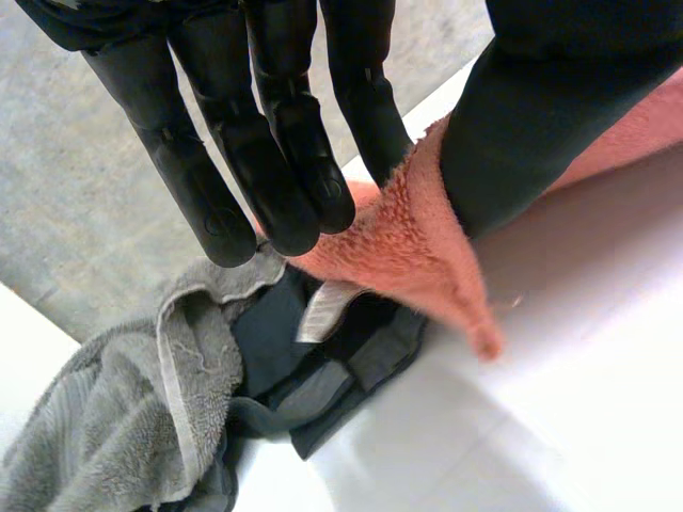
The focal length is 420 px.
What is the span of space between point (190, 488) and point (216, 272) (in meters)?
0.16

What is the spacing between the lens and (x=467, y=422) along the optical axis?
19.2 centimetres

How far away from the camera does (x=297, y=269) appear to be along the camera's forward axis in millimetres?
322

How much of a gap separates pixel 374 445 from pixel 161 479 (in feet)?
0.41

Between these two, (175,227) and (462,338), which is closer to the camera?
(462,338)

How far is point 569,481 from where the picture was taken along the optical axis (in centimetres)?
15.5

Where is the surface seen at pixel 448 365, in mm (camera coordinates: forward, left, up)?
(221, -56, -56)

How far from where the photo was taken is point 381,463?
7.90 inches

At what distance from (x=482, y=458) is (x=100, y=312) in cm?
61.1

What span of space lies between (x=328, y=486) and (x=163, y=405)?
0.11 meters

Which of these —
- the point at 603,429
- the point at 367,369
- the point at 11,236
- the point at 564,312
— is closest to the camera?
the point at 603,429

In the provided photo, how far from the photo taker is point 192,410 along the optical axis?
0.23 m

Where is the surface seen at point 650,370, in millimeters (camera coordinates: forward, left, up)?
(167, -124, -45)

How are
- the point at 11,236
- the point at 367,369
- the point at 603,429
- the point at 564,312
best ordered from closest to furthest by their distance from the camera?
the point at 603,429, the point at 564,312, the point at 367,369, the point at 11,236

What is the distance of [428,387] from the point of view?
0.716ft

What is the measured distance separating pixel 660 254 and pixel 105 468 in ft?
1.01

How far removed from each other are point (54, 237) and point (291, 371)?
48.5 cm

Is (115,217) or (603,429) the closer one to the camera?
(603,429)

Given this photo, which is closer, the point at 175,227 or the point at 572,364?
the point at 572,364

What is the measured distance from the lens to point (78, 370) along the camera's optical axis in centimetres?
30.9

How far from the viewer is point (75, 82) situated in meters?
0.54

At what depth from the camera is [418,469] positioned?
0.619ft

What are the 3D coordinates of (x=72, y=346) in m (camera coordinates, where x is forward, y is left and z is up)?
(0.604, 0.393, -0.126)
